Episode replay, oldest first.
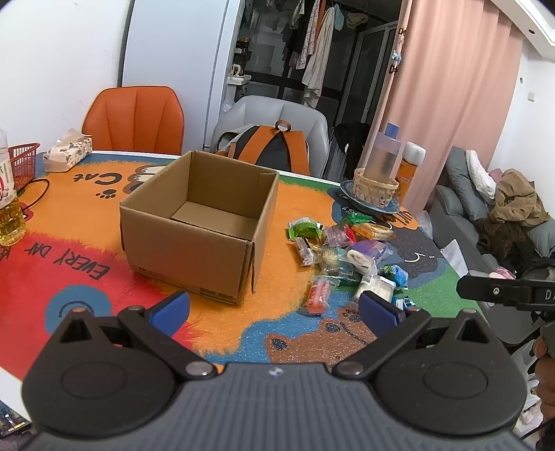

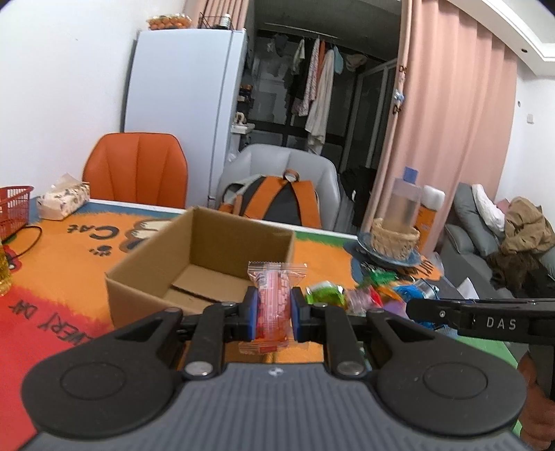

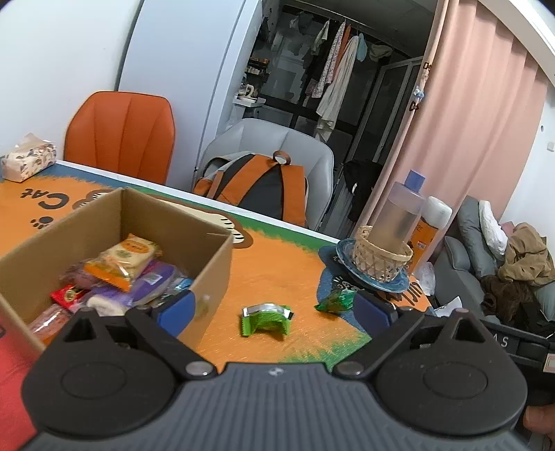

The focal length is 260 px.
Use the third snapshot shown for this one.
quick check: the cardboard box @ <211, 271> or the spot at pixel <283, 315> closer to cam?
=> cardboard box @ <211, 271>
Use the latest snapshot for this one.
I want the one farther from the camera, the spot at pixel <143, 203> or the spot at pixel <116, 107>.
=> spot at pixel <116, 107>
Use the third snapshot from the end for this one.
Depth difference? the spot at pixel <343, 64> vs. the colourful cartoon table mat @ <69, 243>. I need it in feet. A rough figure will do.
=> 8
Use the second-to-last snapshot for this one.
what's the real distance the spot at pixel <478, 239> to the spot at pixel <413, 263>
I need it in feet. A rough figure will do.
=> 6
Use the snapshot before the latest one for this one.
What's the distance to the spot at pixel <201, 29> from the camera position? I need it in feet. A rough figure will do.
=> 3
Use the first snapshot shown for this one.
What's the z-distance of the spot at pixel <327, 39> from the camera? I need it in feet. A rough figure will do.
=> 7
